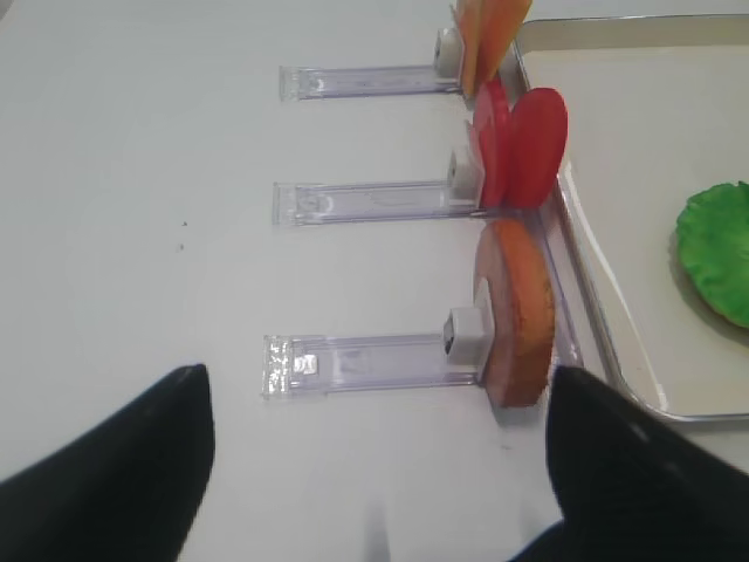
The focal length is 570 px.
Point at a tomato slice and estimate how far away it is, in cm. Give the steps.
Position in the image: (540, 114)
Edges: (532, 206), (541, 88)
Size in pixels = sqrt((541 - 532)^2 + (206 - 88)^2) = 118 px
True size ≈ 7.5 cm
Depth = focal length * true size / size in pixels = 570 * 7.5 / 118 = 36.2 cm
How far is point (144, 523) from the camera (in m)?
0.091
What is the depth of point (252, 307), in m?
0.365
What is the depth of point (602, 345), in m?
0.346
